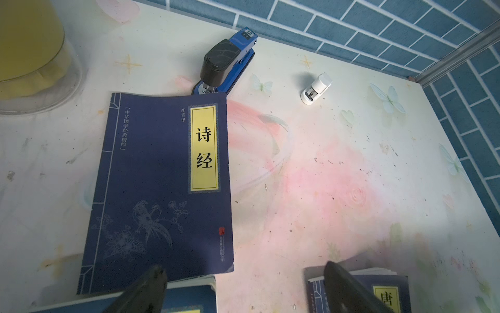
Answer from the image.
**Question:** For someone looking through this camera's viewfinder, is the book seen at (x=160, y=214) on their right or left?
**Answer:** Left.

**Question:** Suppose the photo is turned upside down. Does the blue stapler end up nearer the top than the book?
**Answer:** No.

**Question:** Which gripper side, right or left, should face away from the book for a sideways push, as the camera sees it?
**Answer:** Right.

